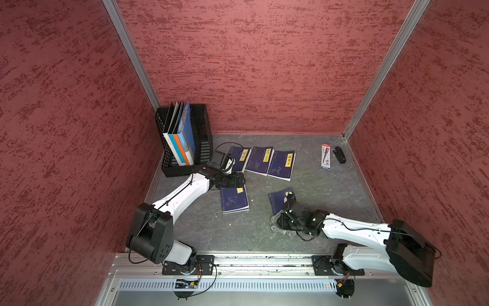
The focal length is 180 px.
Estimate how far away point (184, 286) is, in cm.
72.8
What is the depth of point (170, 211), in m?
0.456
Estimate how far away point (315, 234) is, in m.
0.604
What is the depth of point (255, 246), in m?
0.808
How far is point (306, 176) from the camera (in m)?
1.041
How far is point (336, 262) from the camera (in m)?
0.667
